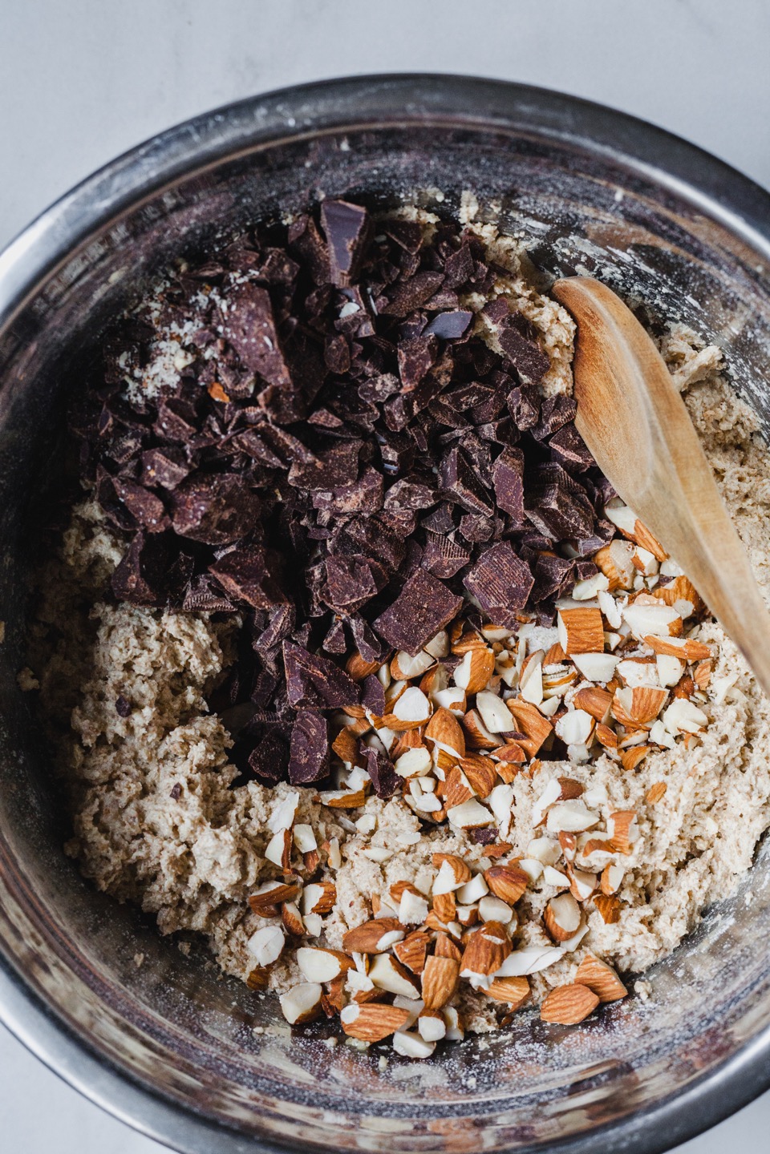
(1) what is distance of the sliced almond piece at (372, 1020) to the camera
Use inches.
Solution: 13.4 inches, roughly.
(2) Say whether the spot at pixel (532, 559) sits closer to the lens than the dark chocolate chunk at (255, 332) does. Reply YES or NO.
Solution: NO
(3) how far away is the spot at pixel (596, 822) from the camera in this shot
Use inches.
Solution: 13.6 inches, roughly.
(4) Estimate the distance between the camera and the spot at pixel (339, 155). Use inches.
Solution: 11.9 inches or so.
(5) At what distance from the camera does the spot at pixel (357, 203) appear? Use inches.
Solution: Maybe 12.6 inches.
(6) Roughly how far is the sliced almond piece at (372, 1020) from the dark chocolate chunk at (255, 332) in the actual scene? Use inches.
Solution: Best guess: 7.8 inches.
